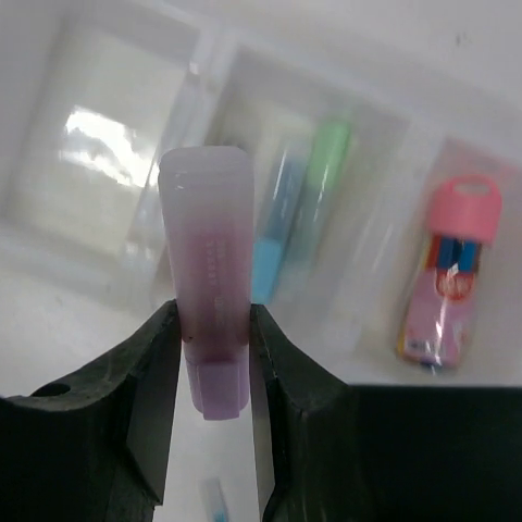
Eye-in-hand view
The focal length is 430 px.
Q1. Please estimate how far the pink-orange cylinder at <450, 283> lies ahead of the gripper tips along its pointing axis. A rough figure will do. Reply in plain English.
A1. 9 cm ahead.

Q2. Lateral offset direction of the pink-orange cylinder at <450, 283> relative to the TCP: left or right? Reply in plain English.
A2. Right, that's it.

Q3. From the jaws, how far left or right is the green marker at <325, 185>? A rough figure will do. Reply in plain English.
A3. For the green marker at <325, 185>: 7 cm to the right.

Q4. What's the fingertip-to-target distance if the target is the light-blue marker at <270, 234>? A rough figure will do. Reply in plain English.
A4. About 15 cm straight-line.

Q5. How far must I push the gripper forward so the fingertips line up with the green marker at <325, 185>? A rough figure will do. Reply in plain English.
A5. Around 14 cm forward.

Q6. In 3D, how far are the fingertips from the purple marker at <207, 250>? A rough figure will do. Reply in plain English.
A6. It measures 3 cm.

